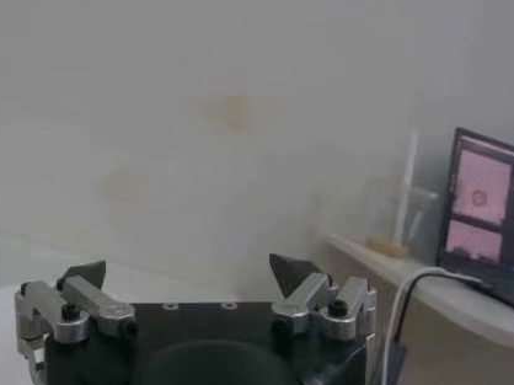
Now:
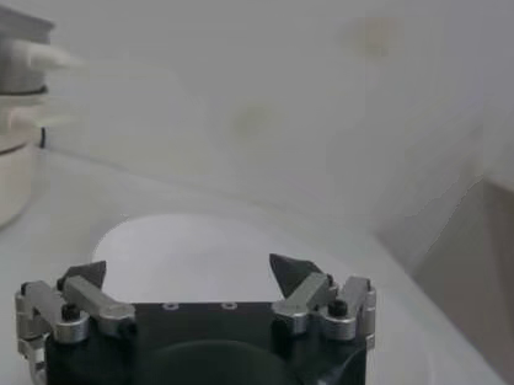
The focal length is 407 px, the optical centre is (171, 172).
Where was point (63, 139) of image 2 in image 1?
out of view
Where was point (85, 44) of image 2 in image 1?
out of view
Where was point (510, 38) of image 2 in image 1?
[337, 124]
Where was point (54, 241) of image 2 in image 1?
out of view
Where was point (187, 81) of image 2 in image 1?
[60, 143]
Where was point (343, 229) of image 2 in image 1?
[208, 288]
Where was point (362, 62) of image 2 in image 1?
[222, 135]
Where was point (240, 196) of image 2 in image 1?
[111, 257]
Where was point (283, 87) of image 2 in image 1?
[153, 154]
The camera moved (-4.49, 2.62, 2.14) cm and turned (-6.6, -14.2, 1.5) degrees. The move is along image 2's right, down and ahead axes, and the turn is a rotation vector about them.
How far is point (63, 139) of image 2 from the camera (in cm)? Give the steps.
Match in image 1: out of view, so can't triangulate
Depth: about 74.7 cm
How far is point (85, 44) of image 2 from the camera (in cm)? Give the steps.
Match in image 1: out of view, so can't triangulate
Depth: about 71.7 cm
